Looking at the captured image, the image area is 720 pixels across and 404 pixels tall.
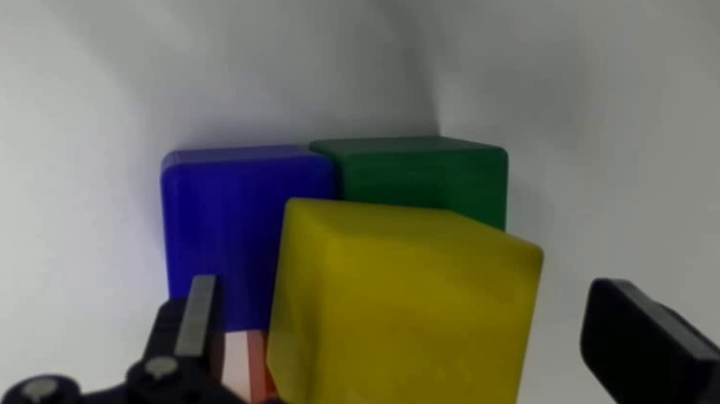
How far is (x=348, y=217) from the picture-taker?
159mm

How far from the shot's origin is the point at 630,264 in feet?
0.923

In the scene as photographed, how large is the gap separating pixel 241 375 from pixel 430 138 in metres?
0.109

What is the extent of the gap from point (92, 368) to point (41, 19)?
0.121 m

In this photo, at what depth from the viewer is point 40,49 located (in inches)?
8.08

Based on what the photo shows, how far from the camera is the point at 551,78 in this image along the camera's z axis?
25.9cm

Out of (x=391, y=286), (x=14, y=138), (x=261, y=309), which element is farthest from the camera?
(x=14, y=138)

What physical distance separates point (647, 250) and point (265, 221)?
0.173 m

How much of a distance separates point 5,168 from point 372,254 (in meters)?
0.140

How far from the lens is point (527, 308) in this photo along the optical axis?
15.0cm

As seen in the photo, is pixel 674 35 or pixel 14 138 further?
pixel 674 35

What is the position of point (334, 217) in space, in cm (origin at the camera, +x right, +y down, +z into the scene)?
(-0.6, 0.4, 15.6)

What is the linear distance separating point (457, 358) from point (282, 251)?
0.055m

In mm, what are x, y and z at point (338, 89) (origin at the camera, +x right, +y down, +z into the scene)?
(-8, -40, 236)

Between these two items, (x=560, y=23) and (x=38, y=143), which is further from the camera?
(x=560, y=23)

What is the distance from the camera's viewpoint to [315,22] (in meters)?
0.230

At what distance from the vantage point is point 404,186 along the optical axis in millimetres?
193

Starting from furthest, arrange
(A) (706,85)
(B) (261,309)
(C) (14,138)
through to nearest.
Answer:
(A) (706,85) → (C) (14,138) → (B) (261,309)

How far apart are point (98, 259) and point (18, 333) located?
0.125 feet

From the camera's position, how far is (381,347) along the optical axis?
0.142m

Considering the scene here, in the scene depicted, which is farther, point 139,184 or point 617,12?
point 617,12

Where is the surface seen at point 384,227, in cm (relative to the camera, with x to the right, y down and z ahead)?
(0.5, 0.6, 15.3)

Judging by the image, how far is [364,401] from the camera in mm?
142
